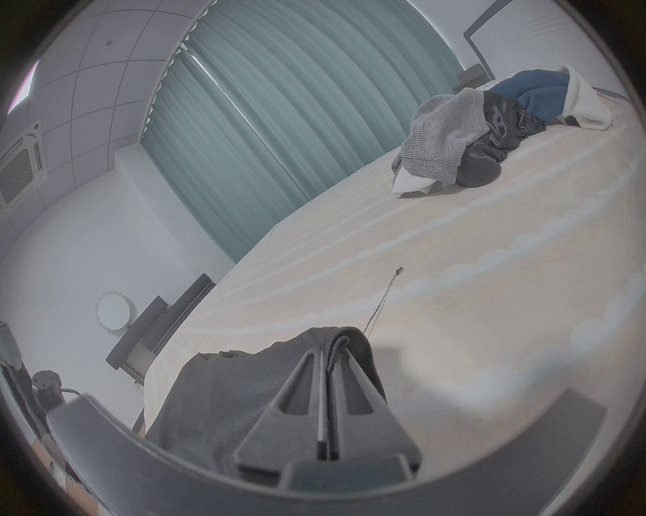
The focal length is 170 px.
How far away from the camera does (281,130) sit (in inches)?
49.09

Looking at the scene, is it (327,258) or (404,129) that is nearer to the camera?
(327,258)

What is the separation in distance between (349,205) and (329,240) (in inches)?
6.10

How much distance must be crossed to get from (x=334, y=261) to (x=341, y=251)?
0.023 meters

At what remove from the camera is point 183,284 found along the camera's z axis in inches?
80.68

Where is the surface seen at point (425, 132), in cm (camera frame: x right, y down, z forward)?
(12.8, -15.7, 16.7)

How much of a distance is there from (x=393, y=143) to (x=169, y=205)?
9.052 ft

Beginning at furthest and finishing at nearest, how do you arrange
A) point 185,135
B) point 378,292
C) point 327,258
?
1. point 185,135
2. point 327,258
3. point 378,292

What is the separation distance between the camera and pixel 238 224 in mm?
2002

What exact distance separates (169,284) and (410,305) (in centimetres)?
282.2

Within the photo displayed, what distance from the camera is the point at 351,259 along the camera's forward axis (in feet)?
0.722

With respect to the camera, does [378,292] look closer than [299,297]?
Yes

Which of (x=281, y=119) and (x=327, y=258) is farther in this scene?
(x=281, y=119)

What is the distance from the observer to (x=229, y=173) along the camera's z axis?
63.09 inches

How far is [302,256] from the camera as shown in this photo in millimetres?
351

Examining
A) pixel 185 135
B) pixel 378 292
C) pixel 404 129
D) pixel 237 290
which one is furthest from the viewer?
pixel 185 135

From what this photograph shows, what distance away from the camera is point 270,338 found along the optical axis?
192 millimetres

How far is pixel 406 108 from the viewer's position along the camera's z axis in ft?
3.054

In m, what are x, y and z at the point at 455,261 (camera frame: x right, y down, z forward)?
(0.103, 0.003, 0.115)

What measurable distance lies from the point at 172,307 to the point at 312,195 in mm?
2056

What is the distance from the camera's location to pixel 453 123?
6.17 inches

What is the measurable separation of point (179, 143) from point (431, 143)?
2.623m

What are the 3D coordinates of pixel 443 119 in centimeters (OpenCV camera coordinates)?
(15.1, -17.4, 15.2)
